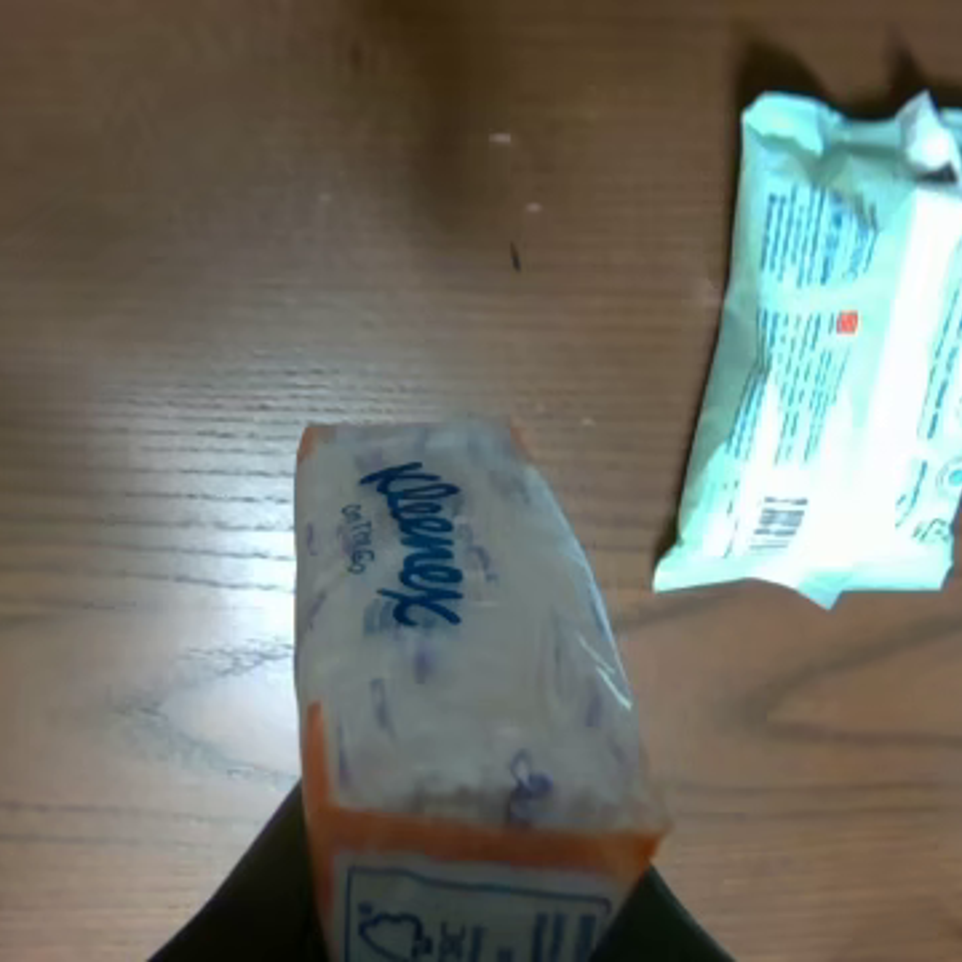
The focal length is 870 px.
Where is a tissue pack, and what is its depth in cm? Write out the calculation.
Location: (463, 629)
Edges: (298, 697), (629, 688)
Size in pixels = sqrt((629 - 298)^2 + (697 - 688)^2) = 331 px
Actual size: about 2.6 cm
Distance from the camera = focal length * actual size / size in pixels = 870 * 2.6 / 331 = 6.8 cm
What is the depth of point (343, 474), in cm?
8.8
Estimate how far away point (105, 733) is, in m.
0.266
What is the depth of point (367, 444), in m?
0.091
